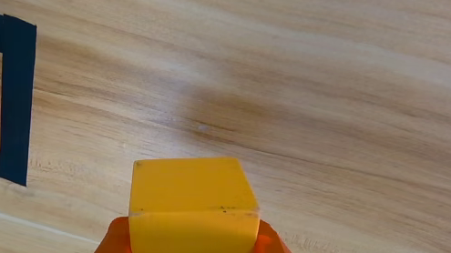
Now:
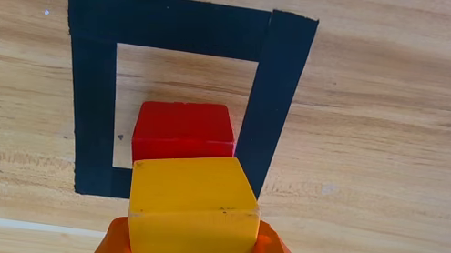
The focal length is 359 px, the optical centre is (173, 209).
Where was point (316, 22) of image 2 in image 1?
[35, 26]
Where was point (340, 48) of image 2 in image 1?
[56, 48]
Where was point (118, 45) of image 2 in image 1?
out of view
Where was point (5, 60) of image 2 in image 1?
out of view
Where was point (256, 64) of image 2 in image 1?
[1, 54]
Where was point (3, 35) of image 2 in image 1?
out of view
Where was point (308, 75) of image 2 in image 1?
[39, 66]
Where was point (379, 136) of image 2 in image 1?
[105, 124]
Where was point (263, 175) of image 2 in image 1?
[26, 149]
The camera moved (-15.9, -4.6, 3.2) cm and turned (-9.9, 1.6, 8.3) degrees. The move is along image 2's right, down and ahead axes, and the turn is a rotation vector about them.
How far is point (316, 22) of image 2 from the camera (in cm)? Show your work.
Match in image 1: (35, 26)
Lens distortion: small
Without the rotation = (35, 26) rotated by (9.9, -1.6, -8.3) degrees = (-25, -37)
Disparity in x = -25 - 316 = -341 px
Pixels from centre = -25 - 173 = -198 px
Depth = (focal length * move right - pixels from centre * move ahead) / disparity = (359 * (-15.9) - (-198) * 3.2) / (-341) = (-5708.1 - (-633.6)) / (-341) = -5074.5 / (-341) = 14.9 cm
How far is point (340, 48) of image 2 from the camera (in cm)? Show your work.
Match in image 1: (56, 48)
Lens distortion: small
Without the rotation = (56, 48) rotated by (9.9, -1.6, -8.3) degrees = (4, -13)
Disparity in x = 4 - 340 = -336 px
Pixels from centre = 4 - 173 = -169 px
Depth = (focal length * move right - pixels from centre * move ahead) / disparity = (359 * (-15.9) - (-169) * 3.2) / (-336) = (-5708.1 - (-540.8)) / (-336) = -5167.3 / (-336) = 15.4 cm
